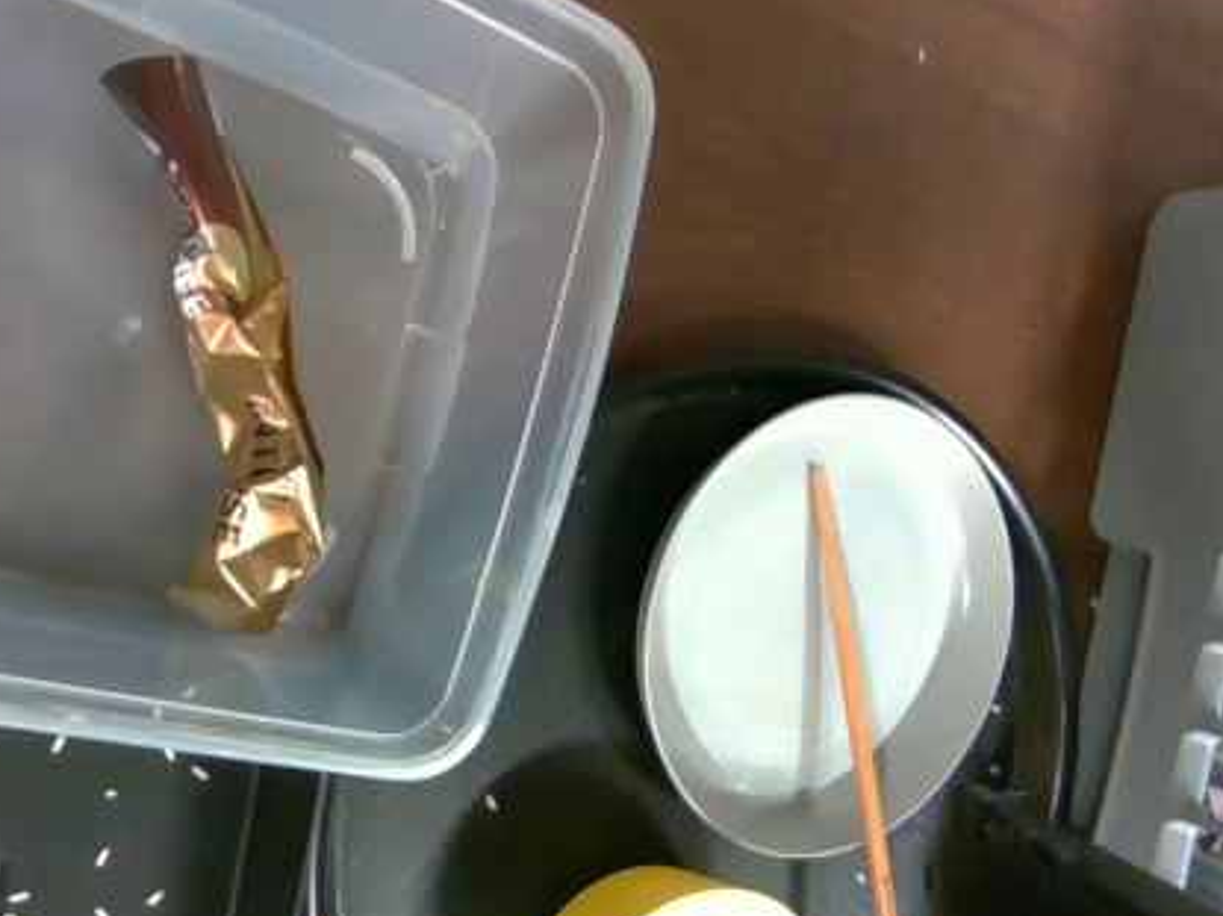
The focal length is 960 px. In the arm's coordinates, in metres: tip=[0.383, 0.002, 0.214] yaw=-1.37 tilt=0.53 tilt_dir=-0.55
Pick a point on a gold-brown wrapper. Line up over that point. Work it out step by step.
Gold-brown wrapper: at (266, 543)
Spot straight below the gripper: (216, 568)
Gap right in the picture ≈ 0.014 m
Gap up in the picture ≈ 0.007 m
Picture right, in the arm's axes = (cos(yaw), sin(yaw)) = (cos(-1.37), sin(-1.37)) = (0.199, -0.980)
Picture up, in the arm's axes = (-sin(yaw), cos(yaw)) = (0.980, 0.199)
Move = gap right × picture right + gap up × picture up = 0.014 × (0.199, -0.980) + 0.007 × (0.980, 0.199) = (0.010, -0.012) m
Goal = tip + move = (0.383, 0.002) + (0.010, -0.012) = (0.393, -0.010) m
Length of the move = √(0.010² + (-0.012)²) = 0.016 m
Lined up to begin with (within 0.02 m)? 0.016 < 0.02, so yes
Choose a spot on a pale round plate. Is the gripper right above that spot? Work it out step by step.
Pale round plate: at (744, 705)
Spot straight below the gripper: (216, 568)
Gap right in the picture ≈ 0.209 m
Gap up in the picture ≈ -0.069 m
Picture right, in the arm's axes = (cos(yaw), sin(yaw)) = (cos(-1.37), sin(-1.37)) = (0.199, -0.980)
Picture up, in the arm's axes = (-sin(yaw), cos(yaw)) = (0.980, 0.199)
Move = gap right × picture right + gap up × picture up = 0.209 × (0.199, -0.980) + (-0.069) × (0.980, 0.199) = (-0.026, -0.219) m
Goal = tip + move = (0.383, 0.002) + (-0.026, -0.219) = (0.357, -0.217) m
Length of the move = √((-0.026)² + (-0.219)²) = 0.221 m
Lined up (within 0.02 m)? 0.221 ≥ 0.02, so no
